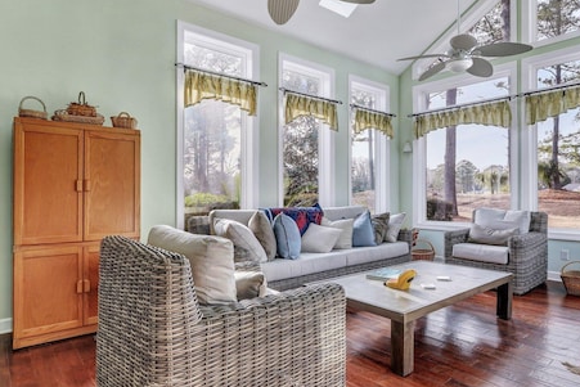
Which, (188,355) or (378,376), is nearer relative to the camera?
(188,355)

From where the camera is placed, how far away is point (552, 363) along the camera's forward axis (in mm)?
2395

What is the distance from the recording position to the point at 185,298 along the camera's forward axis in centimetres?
140

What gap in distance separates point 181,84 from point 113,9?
2.83ft

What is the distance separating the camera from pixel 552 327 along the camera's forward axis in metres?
3.03

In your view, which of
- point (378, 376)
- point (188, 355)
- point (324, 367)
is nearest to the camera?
point (188, 355)

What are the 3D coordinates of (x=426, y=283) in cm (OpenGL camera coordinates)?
(108, -71, -291)

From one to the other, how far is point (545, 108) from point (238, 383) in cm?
498

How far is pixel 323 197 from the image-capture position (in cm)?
532

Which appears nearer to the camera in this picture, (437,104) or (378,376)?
(378,376)

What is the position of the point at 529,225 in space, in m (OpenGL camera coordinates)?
(2.94, -0.39, -4.45)

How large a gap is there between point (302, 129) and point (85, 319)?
11.0 ft

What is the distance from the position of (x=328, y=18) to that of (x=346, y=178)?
2.18 meters

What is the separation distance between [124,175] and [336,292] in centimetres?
214

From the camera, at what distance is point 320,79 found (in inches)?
209

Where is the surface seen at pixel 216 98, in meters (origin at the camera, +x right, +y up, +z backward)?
(-0.79, 1.05, -4.15)

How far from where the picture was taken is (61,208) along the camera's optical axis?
2.90m

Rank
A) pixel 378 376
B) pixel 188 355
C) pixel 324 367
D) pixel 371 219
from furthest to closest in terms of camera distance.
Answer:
pixel 371 219 → pixel 378 376 → pixel 324 367 → pixel 188 355

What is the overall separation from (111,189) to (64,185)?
32 cm

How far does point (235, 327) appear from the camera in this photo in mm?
1534

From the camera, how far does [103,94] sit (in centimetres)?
351

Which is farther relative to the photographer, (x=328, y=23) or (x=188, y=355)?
(x=328, y=23)

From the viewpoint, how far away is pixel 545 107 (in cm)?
459
